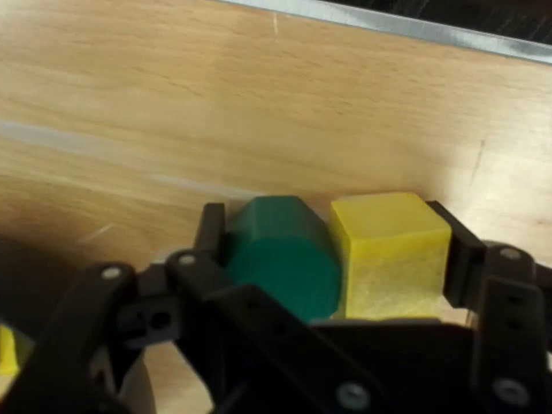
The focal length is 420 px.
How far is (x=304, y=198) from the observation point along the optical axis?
160 mm

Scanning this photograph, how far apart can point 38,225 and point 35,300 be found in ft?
0.197

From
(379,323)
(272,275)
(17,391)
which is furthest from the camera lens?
(272,275)

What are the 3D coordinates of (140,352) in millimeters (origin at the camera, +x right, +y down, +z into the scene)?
(-38, 41, 116)

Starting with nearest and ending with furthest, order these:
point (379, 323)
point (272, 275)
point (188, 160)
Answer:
point (379, 323) → point (272, 275) → point (188, 160)

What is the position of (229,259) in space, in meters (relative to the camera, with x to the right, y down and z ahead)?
(-0.015, 0.016, 0.133)

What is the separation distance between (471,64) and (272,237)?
8.8cm

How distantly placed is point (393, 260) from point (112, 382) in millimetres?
86

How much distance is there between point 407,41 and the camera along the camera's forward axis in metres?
0.141

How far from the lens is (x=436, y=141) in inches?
6.02

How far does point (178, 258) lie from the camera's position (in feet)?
0.380

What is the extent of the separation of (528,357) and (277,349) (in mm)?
44

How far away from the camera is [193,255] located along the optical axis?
119 millimetres

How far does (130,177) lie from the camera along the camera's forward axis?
15.7 cm

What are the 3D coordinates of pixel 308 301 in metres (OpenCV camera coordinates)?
(0.010, 0.030, 0.136)

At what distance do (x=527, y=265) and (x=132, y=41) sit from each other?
0.139 m

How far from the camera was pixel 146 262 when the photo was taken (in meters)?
0.170

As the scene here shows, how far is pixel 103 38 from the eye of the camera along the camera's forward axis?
0.140m

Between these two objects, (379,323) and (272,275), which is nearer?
(379,323)

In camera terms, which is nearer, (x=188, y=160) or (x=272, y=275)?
(x=272, y=275)

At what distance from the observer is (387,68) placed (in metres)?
0.144

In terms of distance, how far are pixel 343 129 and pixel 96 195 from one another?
0.096 metres

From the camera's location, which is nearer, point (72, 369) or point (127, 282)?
point (72, 369)
